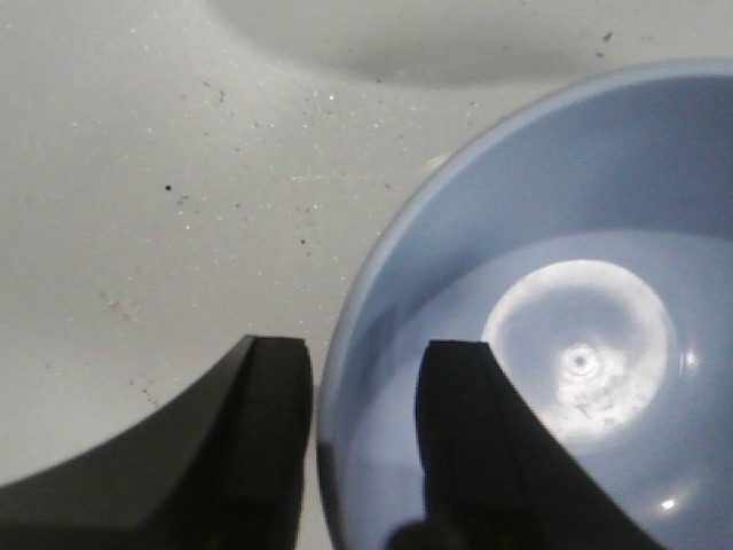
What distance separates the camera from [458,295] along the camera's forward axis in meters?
0.148

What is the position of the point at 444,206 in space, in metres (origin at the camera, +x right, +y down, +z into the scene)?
(0.016, -0.009, 0.113)

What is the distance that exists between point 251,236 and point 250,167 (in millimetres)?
19

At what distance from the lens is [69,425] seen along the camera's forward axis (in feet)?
0.521

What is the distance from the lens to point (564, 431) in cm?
15.7

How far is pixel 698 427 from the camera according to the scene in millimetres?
151

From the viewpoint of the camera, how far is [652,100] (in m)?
0.104

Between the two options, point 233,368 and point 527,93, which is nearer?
point 233,368

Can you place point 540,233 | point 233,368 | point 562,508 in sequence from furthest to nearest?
point 540,233
point 233,368
point 562,508

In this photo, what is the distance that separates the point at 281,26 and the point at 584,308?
112 mm

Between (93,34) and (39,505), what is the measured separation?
130mm

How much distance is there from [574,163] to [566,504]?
77 mm

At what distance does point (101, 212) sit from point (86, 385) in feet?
0.159

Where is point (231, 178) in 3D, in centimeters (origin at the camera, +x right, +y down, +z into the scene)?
(-3.7, -2.0, 15.4)

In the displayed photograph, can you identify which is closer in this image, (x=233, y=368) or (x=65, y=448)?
(x=233, y=368)

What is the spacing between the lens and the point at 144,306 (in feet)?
0.514

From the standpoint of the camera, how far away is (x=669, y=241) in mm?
146

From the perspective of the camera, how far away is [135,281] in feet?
0.512

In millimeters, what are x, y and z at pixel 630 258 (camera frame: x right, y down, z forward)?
(69, 2, 149)

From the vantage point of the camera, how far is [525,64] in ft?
0.499

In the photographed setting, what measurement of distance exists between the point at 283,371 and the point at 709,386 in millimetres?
119

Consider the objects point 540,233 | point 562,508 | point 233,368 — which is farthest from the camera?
point 540,233
